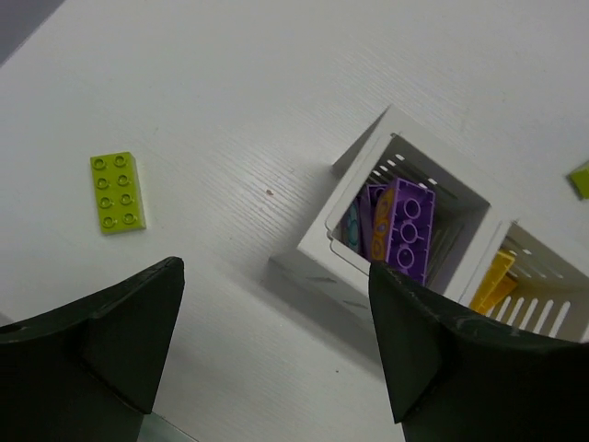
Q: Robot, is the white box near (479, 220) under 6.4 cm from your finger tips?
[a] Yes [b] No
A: [b] No
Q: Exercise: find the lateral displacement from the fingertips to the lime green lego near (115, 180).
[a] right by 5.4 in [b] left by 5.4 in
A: [b] left by 5.4 in
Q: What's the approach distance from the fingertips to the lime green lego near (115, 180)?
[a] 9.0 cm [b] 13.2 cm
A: [b] 13.2 cm
